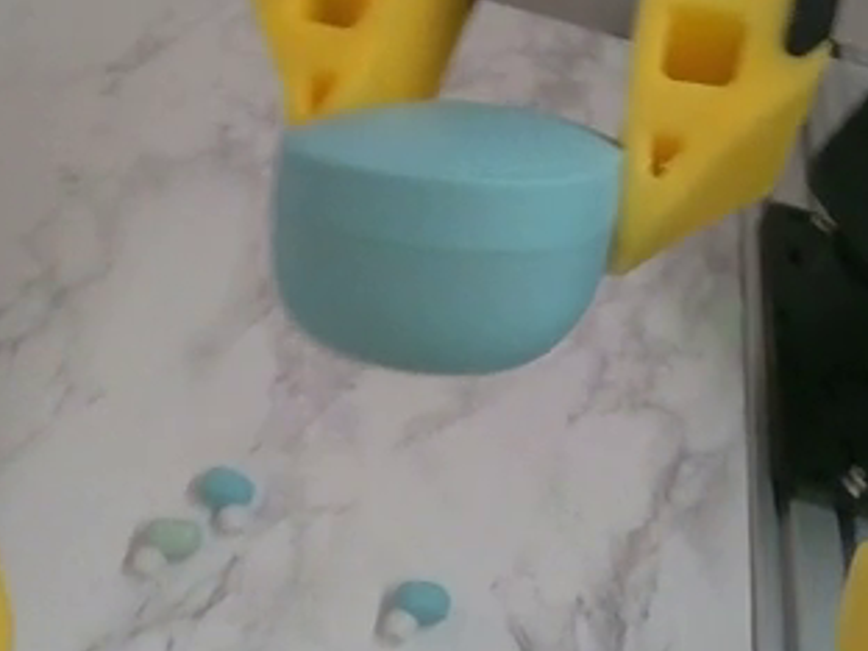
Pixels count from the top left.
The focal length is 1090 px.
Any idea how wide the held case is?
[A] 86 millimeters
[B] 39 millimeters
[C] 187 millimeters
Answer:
B
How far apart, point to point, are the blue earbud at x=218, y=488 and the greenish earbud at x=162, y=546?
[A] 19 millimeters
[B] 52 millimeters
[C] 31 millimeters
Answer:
C
